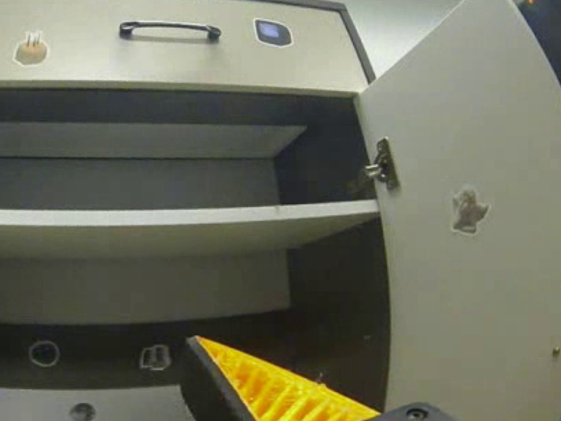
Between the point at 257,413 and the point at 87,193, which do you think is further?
the point at 87,193

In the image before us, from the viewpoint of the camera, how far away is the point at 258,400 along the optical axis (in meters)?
0.12

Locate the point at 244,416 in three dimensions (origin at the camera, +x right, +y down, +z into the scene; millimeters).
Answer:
(-3, 61, 107)

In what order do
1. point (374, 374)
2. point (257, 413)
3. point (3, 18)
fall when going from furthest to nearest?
point (374, 374) > point (3, 18) > point (257, 413)

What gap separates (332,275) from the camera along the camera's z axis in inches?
24.48

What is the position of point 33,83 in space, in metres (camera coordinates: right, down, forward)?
(-0.247, -0.149, 0.381)

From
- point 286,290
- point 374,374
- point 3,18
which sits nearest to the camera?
point 3,18

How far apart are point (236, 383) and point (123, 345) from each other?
0.52 meters

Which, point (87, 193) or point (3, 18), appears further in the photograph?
point (87, 193)

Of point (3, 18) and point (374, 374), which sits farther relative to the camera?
point (374, 374)

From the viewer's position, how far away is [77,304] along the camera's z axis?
0.56 metres

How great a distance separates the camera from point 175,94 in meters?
0.47

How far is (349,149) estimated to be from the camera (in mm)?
567

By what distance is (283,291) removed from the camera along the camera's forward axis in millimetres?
713

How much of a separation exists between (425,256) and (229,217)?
0.716ft

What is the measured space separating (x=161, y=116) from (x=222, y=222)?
0.646 ft

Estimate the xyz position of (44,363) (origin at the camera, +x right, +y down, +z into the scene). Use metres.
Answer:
(-0.296, 0.252, 0.513)

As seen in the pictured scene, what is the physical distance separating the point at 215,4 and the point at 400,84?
26.3 cm

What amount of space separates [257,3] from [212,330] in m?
0.53

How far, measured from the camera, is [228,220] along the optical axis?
413 millimetres

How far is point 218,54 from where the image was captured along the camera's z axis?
0.48 metres

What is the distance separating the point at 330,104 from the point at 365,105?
5.7 cm

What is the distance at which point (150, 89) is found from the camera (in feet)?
1.46
